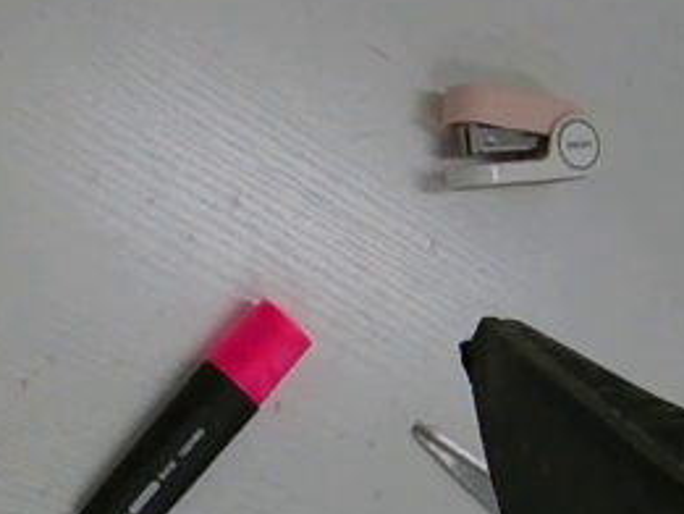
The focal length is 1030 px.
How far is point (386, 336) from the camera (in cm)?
41.1
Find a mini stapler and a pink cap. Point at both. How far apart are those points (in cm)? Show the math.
Mini stapler: pixel (514, 135), depth: about 41.4 cm
Pink cap: pixel (258, 355), depth: about 37.6 cm
Offset in the image plane: about 13.5 cm
Depth offset = 41.4 - 37.6 = 3.8 cm
Straight-line distance = sqrt(offset in the image plane^2 + depth offset^2) = sqrt(13.5^2 + 3.8^2) = 14.0 cm
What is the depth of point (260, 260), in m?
0.394
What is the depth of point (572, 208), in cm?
44.5
